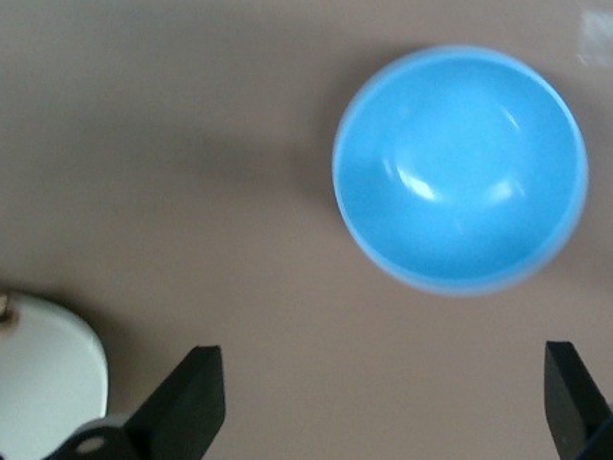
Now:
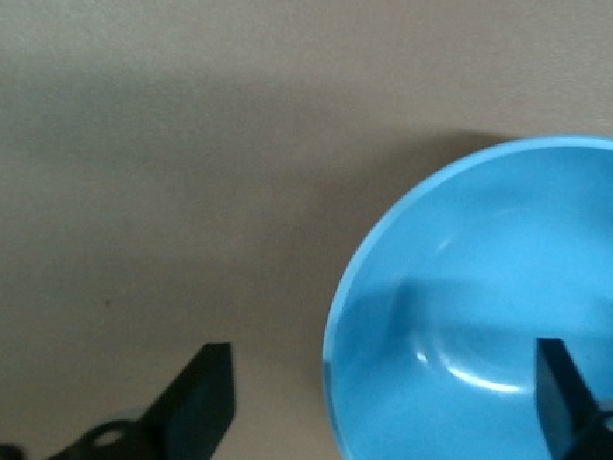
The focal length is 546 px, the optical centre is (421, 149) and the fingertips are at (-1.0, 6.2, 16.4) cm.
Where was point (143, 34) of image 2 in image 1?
out of view
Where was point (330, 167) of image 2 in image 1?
[338, 63]
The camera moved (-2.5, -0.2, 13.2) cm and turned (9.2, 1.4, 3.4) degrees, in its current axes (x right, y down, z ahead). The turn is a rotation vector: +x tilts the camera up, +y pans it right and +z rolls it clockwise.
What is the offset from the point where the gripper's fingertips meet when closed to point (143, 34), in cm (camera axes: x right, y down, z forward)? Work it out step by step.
In image 1: out of view, so can't triangulate
Depth ≈ 19.5 cm
Right of the camera = (x - centre x) * depth / focal length = (143 - 421) * 19.5 / 546 = -9.9 cm
Down from the camera = (y - centre y) * depth / focal length = (34 - 149) * 19.5 / 546 = -4.1 cm
Offset = (right, down, depth) - fingertips = (-9.9, -4.1, 19.5) - (-1.0, 6.2, 16.4) = (-8.9, -10.3, 3.1) cm
Would the fingertips close on that exact spot? no
